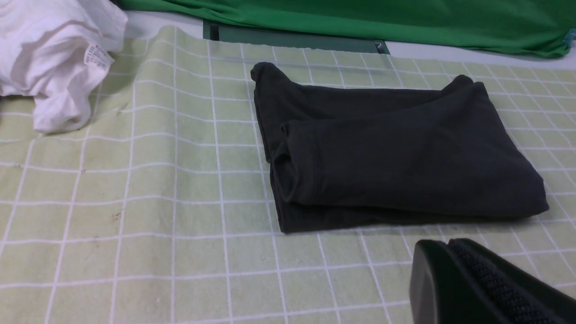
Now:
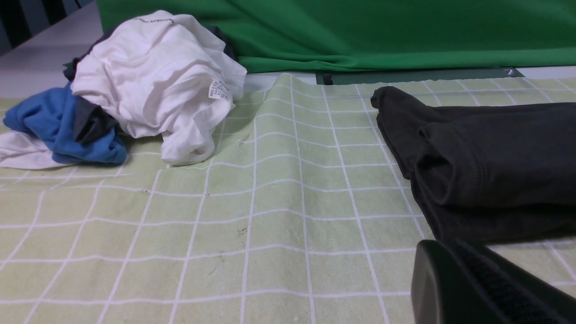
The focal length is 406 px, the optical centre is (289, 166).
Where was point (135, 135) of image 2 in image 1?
[2, 93]
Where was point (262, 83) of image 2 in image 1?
[145, 27]
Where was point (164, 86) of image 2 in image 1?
[34, 46]
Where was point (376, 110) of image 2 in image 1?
[254, 83]
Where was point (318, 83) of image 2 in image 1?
[205, 36]
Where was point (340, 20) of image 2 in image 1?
out of view
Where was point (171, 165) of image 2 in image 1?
[44, 134]
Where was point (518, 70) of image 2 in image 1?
[386, 44]
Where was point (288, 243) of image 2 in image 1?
[158, 229]
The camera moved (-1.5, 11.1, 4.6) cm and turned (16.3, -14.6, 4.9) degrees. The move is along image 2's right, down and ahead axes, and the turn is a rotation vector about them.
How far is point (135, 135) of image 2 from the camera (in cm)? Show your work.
Same point in image 1: (2, 93)
Lens distortion: small
With the camera's turn undone = (2, 93) rotated by (-16.3, 14.6, -4.9) degrees = (137, 229)
Shift in y = 229 - 135 = 94 px
Pixels from centre = 229 - 166 = 63 px
Depth = (focal length * move down - pixels from centre * move ahead) / shift = (406 * 11.1 - 63 * 4.6) / 94 = (4506.6 - 289.8) / 94 = 4216.8 / 94 = 44.9 cm
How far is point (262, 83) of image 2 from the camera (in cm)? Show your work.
Same point in image 1: (145, 27)
Lens distortion: small
With the camera's turn undone = (145, 27) rotated by (-16.3, 14.6, -4.9) degrees = (253, 159)
Shift in y = 159 - 83 = 76 px
Pixels from centre = 159 - 166 = -7 px
Depth = (focal length * move down - pixels from centre * move ahead) / shift = (406 * 11.1 - (-7) * 4.6) / 76 = (4506.6 - (-32.2)) / 76 = 4538.8 / 76 = 59.7 cm
